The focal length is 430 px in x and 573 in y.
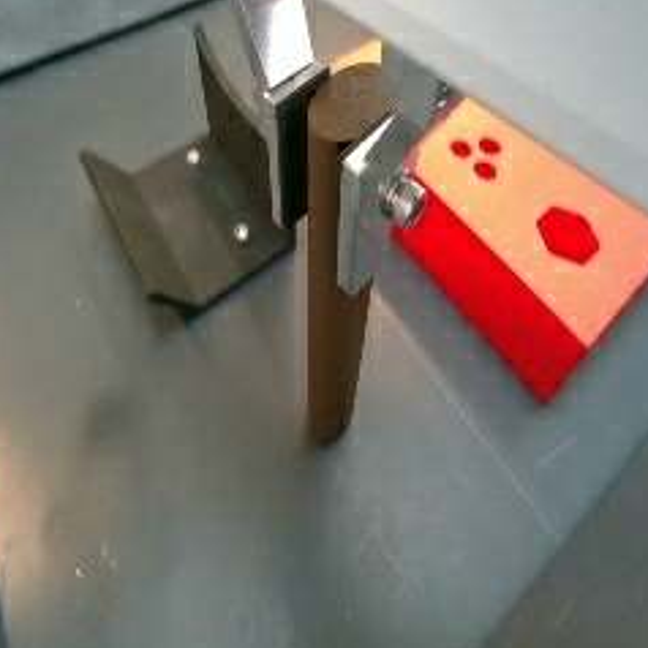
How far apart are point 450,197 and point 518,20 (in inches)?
8.26

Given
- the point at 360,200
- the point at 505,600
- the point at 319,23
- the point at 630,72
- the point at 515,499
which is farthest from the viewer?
the point at 319,23

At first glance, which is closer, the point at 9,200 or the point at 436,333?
the point at 436,333

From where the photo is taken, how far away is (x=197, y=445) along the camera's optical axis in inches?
9.57

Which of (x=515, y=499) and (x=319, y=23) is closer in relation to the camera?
(x=515, y=499)

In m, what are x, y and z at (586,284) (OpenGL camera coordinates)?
(0.145, 0.016, -0.238)

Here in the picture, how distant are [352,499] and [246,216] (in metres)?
0.170

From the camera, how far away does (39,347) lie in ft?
0.876

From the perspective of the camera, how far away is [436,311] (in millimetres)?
289

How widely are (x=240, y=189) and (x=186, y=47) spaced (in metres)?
0.182

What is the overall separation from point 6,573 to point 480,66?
267mm

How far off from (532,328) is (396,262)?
0.320ft

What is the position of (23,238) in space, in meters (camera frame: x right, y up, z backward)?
(-0.225, 0.048, -0.306)

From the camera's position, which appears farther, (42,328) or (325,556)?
(42,328)

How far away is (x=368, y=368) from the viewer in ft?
0.881

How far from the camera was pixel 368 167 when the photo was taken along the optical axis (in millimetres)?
116

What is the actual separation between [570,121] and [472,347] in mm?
227

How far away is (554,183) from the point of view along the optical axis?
27.3 cm

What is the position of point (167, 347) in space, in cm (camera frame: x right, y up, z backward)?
(-10.1, -1.1, -27.0)

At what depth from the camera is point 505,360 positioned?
0.274 m

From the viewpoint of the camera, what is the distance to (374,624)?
0.208 metres

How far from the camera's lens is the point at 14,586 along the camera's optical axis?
20.8 centimetres

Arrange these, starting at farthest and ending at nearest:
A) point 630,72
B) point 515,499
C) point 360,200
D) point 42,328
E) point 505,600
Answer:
point 42,328 → point 515,499 → point 505,600 → point 360,200 → point 630,72
